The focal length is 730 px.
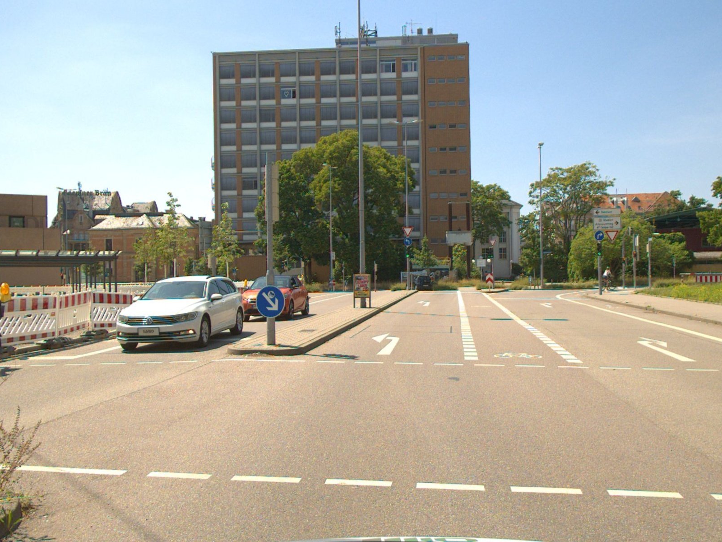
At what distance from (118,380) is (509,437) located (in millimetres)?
6539

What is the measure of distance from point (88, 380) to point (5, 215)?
4953cm

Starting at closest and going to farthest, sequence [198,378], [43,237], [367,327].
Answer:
[198,378], [367,327], [43,237]

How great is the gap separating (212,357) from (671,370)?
314 inches

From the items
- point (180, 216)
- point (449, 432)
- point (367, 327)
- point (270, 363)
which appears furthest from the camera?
point (180, 216)

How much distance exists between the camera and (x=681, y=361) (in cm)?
1288

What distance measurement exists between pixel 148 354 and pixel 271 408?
7.04m

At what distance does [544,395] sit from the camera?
9.25 metres

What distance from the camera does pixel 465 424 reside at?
7.49 m

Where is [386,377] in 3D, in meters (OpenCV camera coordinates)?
(0.37, 1.50, 10.76)

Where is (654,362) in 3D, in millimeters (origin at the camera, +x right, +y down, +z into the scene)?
(5172, 1532, 12682)

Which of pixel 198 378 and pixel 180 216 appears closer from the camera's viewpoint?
pixel 198 378

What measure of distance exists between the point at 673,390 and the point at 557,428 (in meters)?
3.10

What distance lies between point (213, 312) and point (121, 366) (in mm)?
3477

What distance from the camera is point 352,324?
66.4 ft

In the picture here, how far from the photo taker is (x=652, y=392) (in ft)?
31.1

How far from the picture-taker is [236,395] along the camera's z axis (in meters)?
9.31

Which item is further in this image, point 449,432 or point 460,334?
point 460,334

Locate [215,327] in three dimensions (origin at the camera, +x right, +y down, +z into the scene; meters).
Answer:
(-3.24, 1.19, 16.26)

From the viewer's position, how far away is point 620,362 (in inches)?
496

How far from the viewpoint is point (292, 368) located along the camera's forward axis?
11.8 metres

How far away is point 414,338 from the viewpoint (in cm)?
1701

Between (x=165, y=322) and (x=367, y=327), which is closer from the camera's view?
(x=165, y=322)
